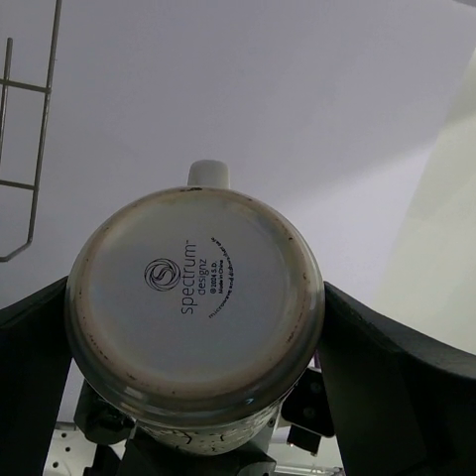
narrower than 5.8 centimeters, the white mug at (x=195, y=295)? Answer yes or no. no
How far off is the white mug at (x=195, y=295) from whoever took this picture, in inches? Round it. 4
